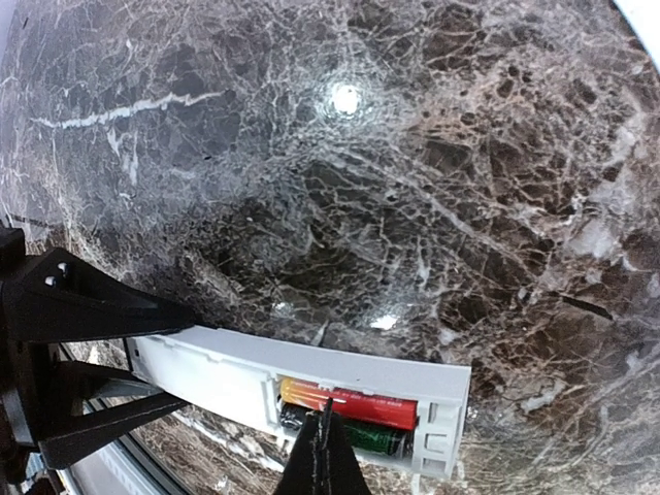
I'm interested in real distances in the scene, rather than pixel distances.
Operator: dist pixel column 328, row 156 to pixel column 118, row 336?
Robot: 10.4 centimetres.
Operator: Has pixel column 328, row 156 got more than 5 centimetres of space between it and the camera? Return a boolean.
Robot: True
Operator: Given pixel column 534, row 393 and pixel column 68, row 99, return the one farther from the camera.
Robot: Pixel column 68, row 99.
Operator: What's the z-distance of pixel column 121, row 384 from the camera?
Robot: 14.9 centimetres.
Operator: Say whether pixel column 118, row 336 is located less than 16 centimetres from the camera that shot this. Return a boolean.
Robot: True
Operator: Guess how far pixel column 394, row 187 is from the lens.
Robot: 10.0 centimetres.
